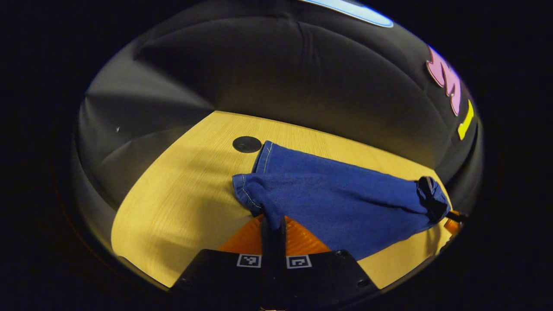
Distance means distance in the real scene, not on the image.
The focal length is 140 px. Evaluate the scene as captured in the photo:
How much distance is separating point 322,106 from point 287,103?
2.99 inches

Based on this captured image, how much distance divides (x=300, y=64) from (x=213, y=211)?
286 millimetres

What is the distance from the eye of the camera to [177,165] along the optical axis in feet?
0.591

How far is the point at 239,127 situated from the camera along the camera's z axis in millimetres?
294

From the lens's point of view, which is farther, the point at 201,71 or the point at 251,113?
the point at 251,113

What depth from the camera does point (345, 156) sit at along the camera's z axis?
0.277 m

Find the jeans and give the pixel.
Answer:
(345,203)

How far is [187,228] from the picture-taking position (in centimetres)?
11.3

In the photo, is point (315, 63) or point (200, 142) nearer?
point (315, 63)

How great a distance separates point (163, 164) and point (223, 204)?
13.4cm

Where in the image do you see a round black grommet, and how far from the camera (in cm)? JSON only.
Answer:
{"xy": [247, 144], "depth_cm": 25.3}

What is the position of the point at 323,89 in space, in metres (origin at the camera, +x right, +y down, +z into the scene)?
(0.091, -0.149, 0.225)

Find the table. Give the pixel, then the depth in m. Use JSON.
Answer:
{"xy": [173, 207], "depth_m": 0.127}

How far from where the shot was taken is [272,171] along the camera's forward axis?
199 mm

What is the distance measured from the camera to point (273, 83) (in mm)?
233

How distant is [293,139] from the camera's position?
0.941 ft

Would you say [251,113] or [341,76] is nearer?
[341,76]

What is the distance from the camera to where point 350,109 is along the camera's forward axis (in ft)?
0.823

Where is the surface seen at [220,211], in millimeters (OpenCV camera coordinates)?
(-65, 71, 143)

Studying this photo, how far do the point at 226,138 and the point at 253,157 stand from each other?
0.264 feet
